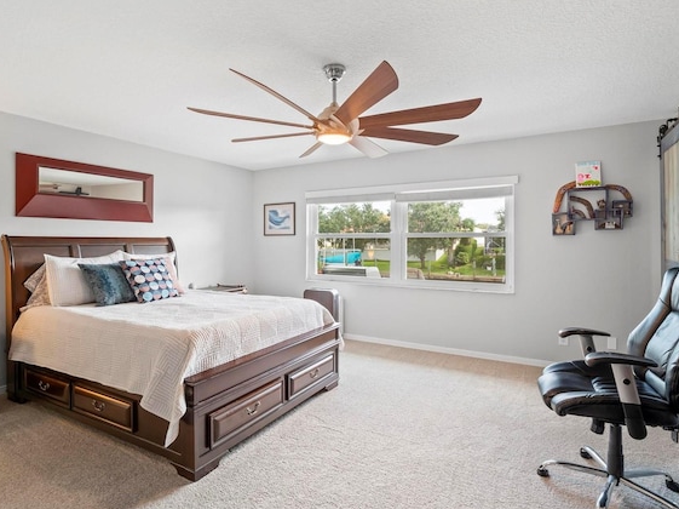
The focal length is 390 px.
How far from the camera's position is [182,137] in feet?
13.8

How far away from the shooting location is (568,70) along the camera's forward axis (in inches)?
104

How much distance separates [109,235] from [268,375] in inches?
106

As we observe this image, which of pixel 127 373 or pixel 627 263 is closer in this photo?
pixel 127 373

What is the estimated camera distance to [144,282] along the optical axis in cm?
355

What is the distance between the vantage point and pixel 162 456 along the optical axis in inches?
90.9

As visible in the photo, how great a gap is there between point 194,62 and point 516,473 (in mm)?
3204

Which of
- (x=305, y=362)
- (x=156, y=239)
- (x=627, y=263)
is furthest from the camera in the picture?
(x=156, y=239)

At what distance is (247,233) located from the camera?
6022 millimetres

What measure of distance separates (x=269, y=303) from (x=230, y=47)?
76.5 inches

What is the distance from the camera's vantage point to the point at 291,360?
2972mm

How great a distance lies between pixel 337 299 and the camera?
16.8ft

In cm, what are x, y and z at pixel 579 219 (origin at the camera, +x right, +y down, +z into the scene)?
(243, -35, 395)

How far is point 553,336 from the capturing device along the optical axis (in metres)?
4.12

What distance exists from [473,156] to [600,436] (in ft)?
9.80

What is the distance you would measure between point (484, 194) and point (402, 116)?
97.2 inches

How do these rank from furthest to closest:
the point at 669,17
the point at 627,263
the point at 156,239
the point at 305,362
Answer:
the point at 156,239, the point at 627,263, the point at 305,362, the point at 669,17

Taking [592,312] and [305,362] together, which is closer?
[305,362]

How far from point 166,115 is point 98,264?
150 centimetres

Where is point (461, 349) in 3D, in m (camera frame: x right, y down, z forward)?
(1.44, 1.12, 4.59)

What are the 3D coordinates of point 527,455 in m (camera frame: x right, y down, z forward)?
(1.18, 1.26, 2.45)

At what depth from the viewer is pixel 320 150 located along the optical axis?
4797 millimetres

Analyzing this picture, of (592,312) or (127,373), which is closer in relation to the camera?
(127,373)
